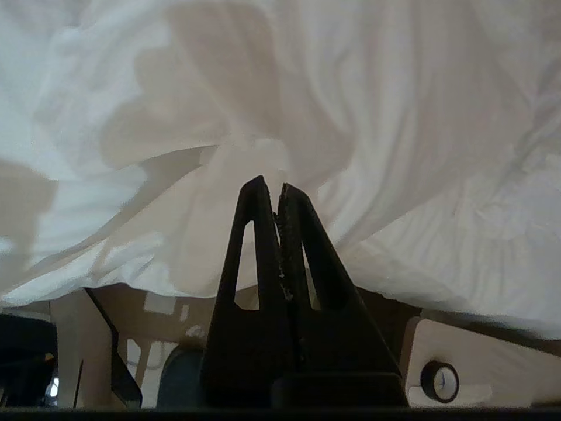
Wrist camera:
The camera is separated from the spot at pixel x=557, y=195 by 51.7 cm.
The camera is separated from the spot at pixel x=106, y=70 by 28.2 cm.
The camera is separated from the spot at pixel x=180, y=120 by 31.0 cm.
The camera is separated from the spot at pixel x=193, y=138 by 31.5 cm.
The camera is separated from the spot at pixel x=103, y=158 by 29.4 cm.
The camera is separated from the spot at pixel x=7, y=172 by 28.2 cm.
